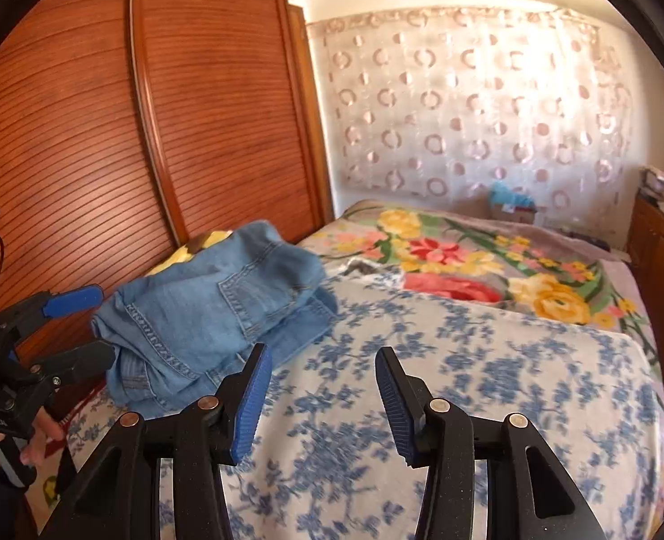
How much farther away does pixel (x=429, y=222) sit than pixel (x=456, y=389), in mm?
about 931 mm

If I'm looking through this camera, how far away is the brighter floral blanket near (x=464, y=261), in mm?
about 900 mm

How much is the distance from pixel (x=429, y=222) to the brighter floral blanket near (x=464, y=261), in mm?
about 315 mm

What's nearer the camera in this picture, pixel (x=158, y=180) or pixel (x=313, y=264)?
pixel (x=313, y=264)

Give me the depth of pixel (x=267, y=266). [mm]
about 307 mm

